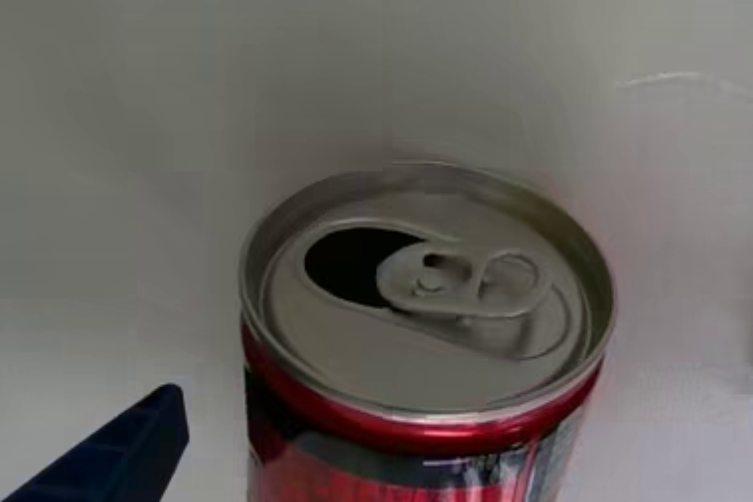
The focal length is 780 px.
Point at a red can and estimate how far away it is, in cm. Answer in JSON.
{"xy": [409, 473], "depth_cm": 9.7}
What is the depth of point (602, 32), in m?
0.116
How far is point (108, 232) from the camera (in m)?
0.156
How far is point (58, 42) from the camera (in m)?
0.135
